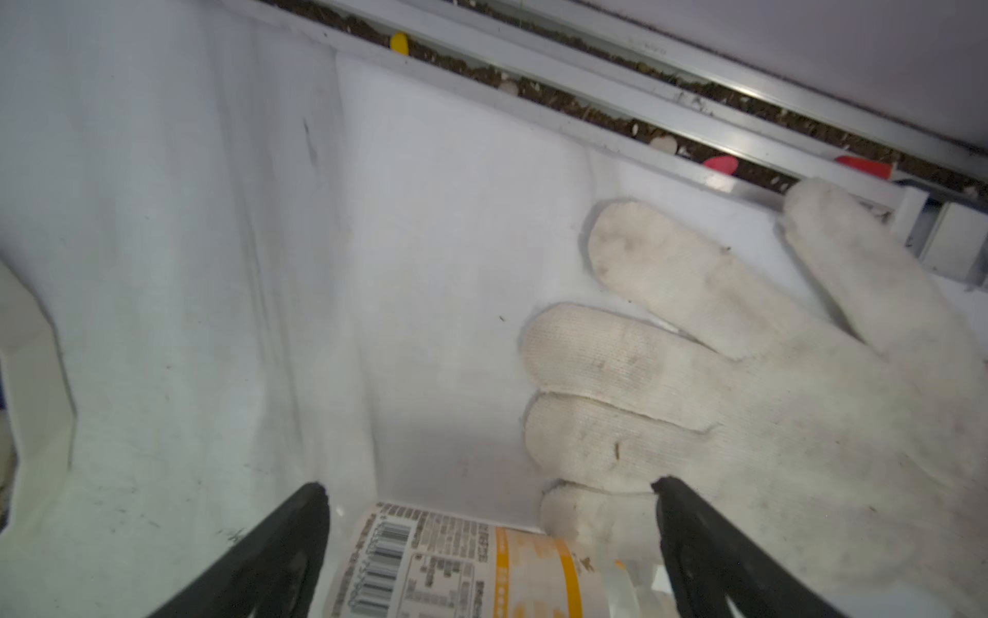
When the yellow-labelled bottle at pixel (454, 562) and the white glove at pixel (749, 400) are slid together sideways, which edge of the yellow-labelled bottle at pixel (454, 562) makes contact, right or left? right
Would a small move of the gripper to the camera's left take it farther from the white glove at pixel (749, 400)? yes
